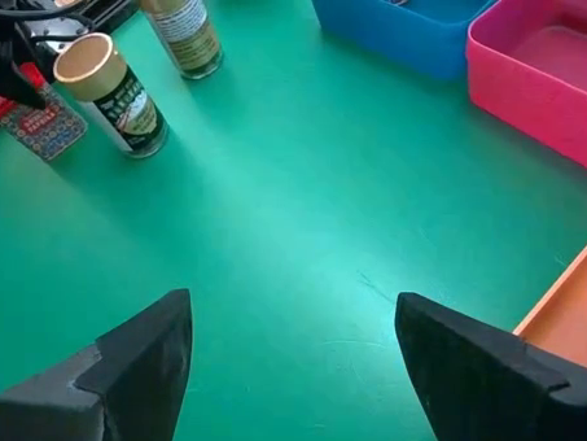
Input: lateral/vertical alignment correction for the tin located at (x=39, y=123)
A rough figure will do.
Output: left: 25 cm and up: 1 cm
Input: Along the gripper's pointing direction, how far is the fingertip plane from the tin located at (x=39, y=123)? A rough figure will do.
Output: roughly 37 cm
